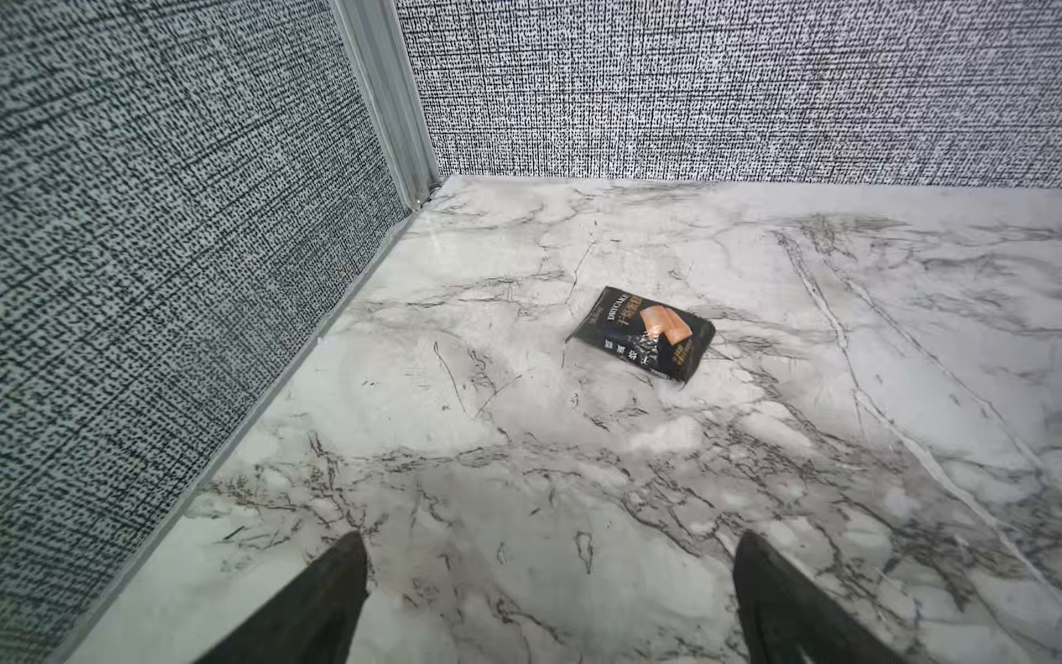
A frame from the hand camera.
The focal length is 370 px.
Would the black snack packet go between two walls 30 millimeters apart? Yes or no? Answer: No
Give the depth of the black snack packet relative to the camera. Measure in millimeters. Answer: 221
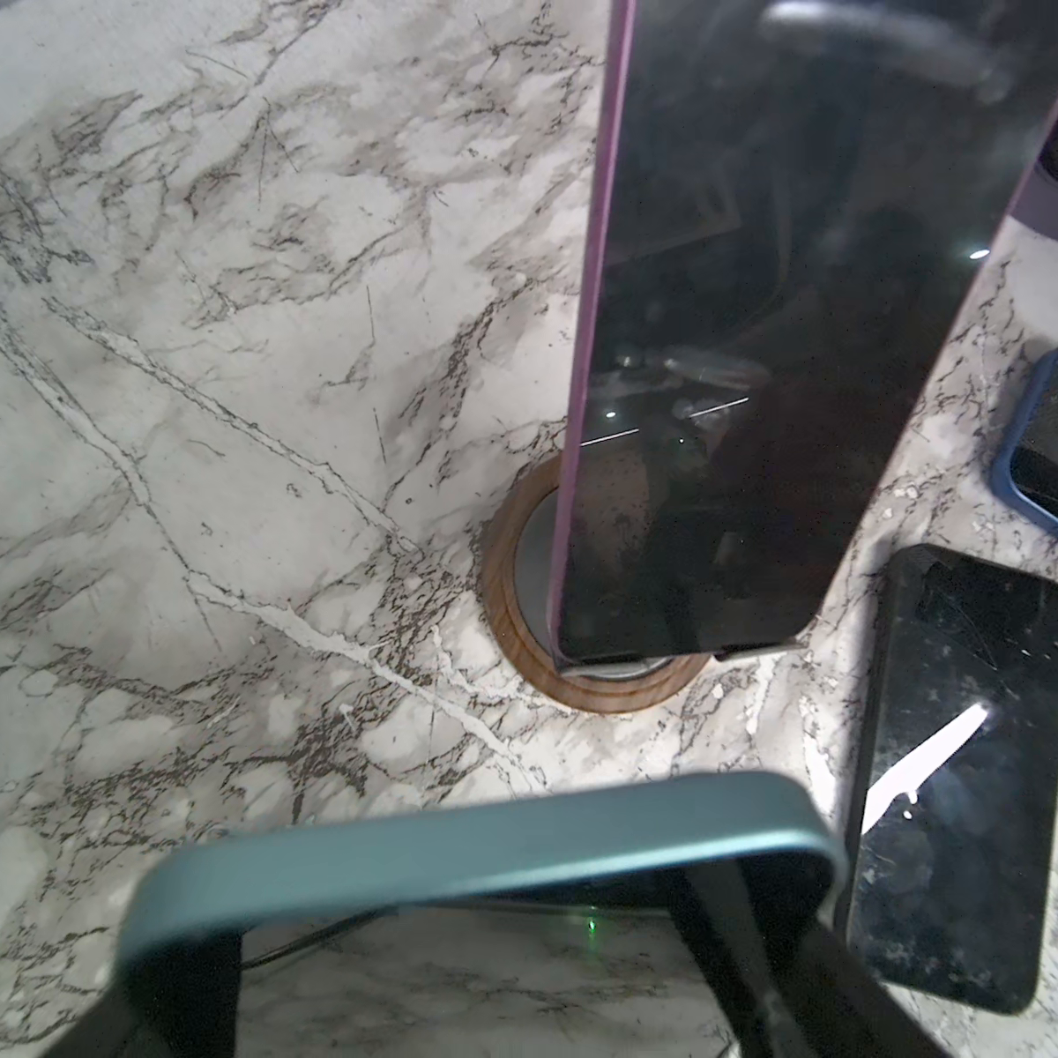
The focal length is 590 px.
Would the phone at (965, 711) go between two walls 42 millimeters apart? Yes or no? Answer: No
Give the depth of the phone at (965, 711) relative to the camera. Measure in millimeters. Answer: 217
